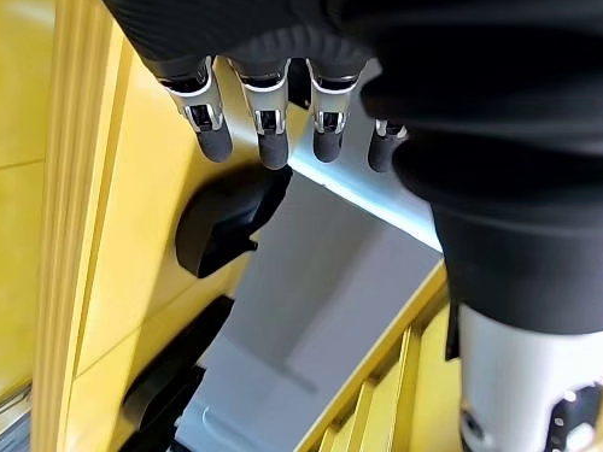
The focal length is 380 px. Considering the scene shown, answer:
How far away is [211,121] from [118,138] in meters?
0.136

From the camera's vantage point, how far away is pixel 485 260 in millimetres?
60

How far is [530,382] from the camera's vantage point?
6.3cm

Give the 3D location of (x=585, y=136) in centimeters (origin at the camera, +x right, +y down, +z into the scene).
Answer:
(3.4, -1.1, 4.7)

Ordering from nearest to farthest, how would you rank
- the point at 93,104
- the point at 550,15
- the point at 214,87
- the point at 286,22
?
the point at 550,15 < the point at 286,22 < the point at 214,87 < the point at 93,104

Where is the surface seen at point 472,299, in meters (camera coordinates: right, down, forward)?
(0.029, 0.013, 0.065)

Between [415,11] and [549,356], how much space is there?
0.055m

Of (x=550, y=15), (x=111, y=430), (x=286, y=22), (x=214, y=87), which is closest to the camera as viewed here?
(x=550, y=15)

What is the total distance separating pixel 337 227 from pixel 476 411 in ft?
3.414

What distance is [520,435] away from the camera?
0.219ft

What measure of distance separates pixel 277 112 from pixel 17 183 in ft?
2.025

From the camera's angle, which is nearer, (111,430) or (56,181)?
(56,181)

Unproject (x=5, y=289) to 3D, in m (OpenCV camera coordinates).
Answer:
(-0.551, 0.119, 0.686)

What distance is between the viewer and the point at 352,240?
1109 mm

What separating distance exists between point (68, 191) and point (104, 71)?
98 millimetres

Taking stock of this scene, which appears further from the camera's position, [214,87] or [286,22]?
[214,87]

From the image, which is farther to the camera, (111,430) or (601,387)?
(111,430)

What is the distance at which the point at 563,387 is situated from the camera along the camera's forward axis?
0.062m

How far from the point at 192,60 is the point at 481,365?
0.104 meters

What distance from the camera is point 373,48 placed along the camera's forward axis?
0.203ft

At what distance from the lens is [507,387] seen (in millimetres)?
66

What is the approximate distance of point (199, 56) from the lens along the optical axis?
0.098 m

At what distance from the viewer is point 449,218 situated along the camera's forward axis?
62 mm
